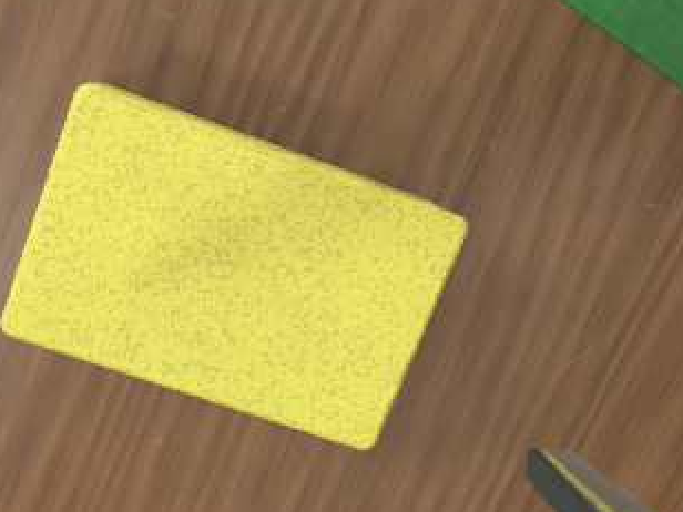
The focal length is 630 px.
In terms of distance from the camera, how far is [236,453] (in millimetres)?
224

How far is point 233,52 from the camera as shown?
0.187 meters

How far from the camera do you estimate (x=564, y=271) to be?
0.769ft

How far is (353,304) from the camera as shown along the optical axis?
17.7 centimetres

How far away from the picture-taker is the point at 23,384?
0.199 m

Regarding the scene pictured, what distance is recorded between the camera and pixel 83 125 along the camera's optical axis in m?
0.146

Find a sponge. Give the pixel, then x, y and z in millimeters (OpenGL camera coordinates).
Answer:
(229, 267), at (-30, -3, -166)

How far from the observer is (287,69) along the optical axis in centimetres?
19.3

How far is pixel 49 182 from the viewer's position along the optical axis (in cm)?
14.9

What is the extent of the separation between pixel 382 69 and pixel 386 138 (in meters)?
0.022

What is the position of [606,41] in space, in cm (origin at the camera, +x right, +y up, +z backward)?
(8.1, 6.9, -21.6)

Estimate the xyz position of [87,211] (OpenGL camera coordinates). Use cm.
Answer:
(-6.5, 1.1, -15.2)
